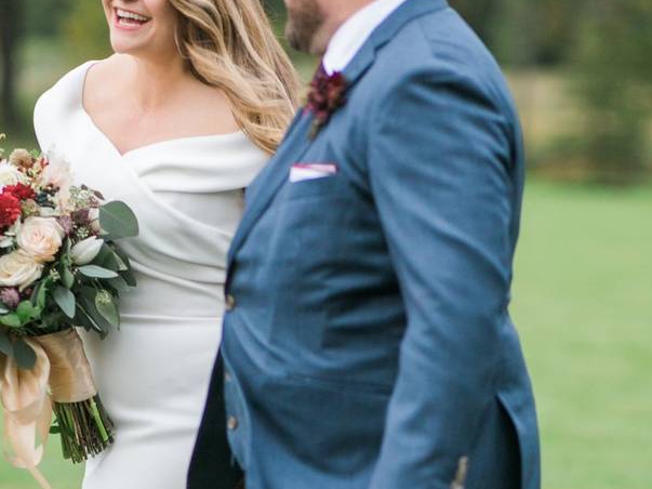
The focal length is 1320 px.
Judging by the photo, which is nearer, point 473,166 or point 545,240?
point 473,166

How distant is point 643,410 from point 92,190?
8.83 m

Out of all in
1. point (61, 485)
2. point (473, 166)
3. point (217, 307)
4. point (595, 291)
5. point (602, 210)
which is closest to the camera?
point (473, 166)

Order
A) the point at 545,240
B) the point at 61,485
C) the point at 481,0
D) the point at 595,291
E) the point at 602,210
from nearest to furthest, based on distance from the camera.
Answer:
the point at 61,485 → the point at 595,291 → the point at 545,240 → the point at 602,210 → the point at 481,0

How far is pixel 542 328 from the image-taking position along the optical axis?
1595 cm

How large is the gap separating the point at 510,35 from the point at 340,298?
53441 mm

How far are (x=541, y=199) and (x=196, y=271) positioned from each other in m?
33.5

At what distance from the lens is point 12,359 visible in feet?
11.8

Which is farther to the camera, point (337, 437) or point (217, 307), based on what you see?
point (217, 307)

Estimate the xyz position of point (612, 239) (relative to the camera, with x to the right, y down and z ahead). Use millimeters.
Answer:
(5857, -100, 27181)

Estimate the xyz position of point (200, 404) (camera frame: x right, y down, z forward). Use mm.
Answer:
(-354, 450, 3724)

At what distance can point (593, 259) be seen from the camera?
77.7 ft

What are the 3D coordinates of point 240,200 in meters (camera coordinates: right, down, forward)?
(-0.25, -0.13, 3.83)

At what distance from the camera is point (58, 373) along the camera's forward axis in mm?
3651

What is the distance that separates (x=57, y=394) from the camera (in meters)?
3.67

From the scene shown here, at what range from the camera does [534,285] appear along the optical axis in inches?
785

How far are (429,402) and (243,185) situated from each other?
5.51 ft

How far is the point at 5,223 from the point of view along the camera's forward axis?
342cm

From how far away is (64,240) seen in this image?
11.5ft

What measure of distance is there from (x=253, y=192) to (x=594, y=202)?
115ft

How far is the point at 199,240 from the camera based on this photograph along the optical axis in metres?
3.71

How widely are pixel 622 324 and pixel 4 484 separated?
1028 cm

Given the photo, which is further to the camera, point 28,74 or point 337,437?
point 28,74
